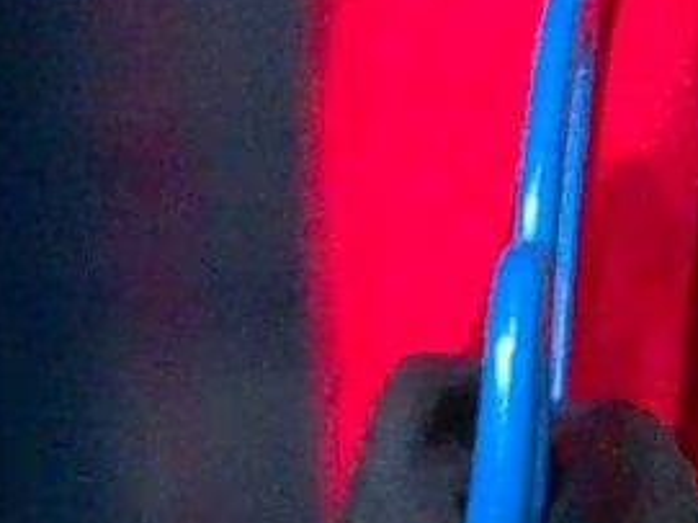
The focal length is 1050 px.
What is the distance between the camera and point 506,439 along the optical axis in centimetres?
6.5

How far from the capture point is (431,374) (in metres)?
0.08

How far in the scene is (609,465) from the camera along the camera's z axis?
0.07 metres

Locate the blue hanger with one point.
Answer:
[531, 333]

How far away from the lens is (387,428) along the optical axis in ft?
0.24

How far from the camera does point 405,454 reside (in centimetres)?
7.0

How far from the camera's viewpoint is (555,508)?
0.228ft

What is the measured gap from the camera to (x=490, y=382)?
67 mm

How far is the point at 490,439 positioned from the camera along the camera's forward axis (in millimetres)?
65

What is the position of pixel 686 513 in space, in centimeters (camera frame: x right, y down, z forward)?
(2.3, 1.7, 6.7)
